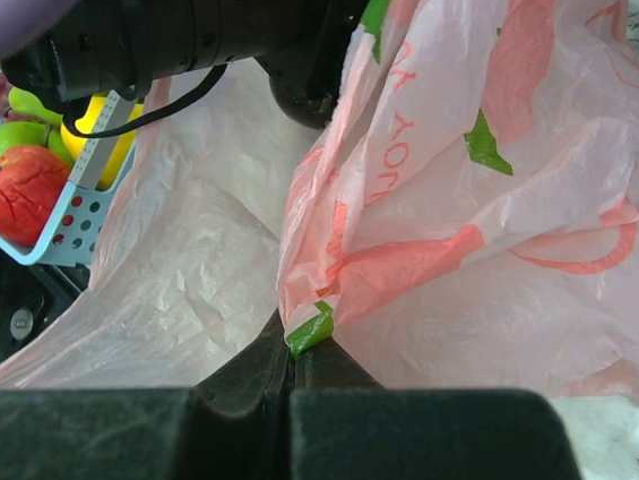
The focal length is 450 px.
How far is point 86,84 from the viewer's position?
14.8cm

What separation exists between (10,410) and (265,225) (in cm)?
24.2

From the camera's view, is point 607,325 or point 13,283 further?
point 13,283

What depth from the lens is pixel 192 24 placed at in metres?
0.158

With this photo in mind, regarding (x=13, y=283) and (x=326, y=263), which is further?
(x=13, y=283)

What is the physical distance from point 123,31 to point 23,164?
197 millimetres

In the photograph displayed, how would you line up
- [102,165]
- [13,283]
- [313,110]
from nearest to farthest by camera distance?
[313,110], [102,165], [13,283]

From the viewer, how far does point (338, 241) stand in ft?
0.372

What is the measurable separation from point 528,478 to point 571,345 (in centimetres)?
19.8

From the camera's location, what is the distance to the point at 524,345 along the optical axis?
201 mm

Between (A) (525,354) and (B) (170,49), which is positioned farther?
(A) (525,354)

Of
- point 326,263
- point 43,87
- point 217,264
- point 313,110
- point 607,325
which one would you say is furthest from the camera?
point 217,264

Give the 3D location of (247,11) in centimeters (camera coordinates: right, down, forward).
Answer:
(-2.8, -8.7, 17.1)

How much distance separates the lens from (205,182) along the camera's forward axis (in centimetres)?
26.7

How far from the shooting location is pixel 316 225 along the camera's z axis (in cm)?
11.5

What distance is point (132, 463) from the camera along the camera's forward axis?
0.030m

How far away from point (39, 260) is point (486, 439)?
33.2cm

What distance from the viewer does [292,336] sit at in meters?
0.105

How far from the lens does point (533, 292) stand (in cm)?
19.6

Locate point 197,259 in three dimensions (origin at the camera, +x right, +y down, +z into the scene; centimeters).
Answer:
(-7.2, 1.2, 26.1)

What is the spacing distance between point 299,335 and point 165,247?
17.9cm

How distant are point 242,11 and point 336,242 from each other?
109 millimetres

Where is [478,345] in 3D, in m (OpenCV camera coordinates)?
(0.073, 0.049, 0.202)
